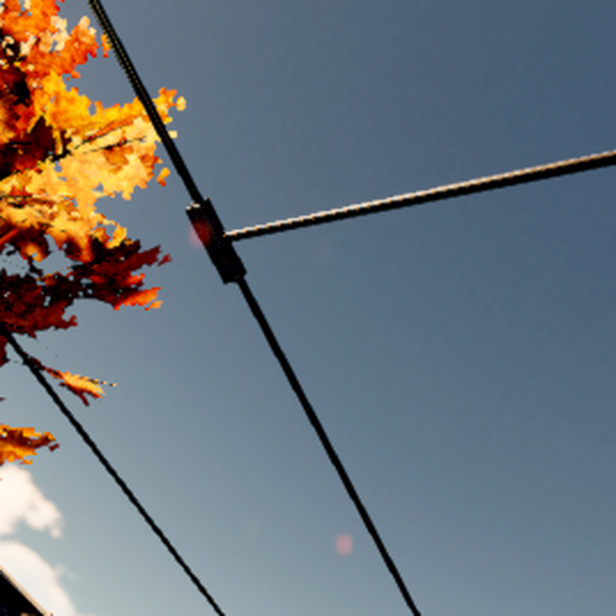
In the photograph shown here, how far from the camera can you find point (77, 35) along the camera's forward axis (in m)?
7.43

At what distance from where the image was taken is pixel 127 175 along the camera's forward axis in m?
8.29

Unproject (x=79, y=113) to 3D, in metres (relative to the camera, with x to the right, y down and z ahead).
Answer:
(-2.49, -2.01, 8.19)

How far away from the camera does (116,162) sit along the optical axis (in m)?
8.26

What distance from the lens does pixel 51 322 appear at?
24.7 ft

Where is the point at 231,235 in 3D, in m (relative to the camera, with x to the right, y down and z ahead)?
(-0.23, -0.19, 2.16)

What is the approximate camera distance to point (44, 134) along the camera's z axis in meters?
7.62

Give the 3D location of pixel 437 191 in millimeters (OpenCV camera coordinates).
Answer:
(300, -257, 1805)

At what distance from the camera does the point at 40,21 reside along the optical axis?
277 inches

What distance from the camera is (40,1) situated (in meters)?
6.98

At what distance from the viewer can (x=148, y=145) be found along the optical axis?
8.37m

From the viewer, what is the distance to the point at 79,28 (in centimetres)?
743
